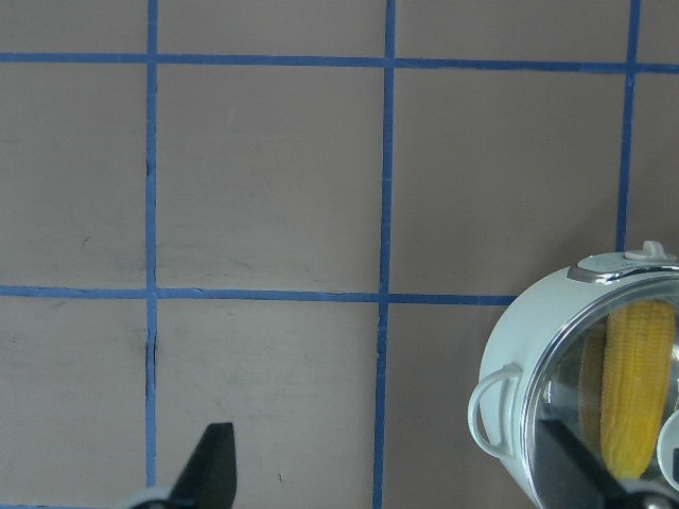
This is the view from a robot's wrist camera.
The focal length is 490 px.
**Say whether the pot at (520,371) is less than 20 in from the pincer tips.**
Yes.

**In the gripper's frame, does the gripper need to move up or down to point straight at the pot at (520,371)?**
Down.

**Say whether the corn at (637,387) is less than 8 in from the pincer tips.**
No.

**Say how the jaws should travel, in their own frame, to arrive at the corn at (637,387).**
9.3 in to the right, 3.2 in down, 9.7 in forward.

